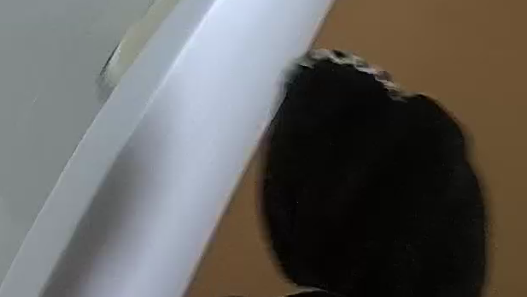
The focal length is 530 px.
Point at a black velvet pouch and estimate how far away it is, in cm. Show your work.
Position in the image: (374, 202)
Edge pixels: (262, 144), (487, 239)
Span in the image = √((487 - 262)² + (239 - 144)²) = 244 px
Real span ≈ 4.8 cm
Depth = focal length · real span / span in the image = 530 · 4.8 / 244 = 10.4 cm
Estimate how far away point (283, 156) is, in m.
0.102
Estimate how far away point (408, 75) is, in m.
0.266
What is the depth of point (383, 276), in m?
0.096
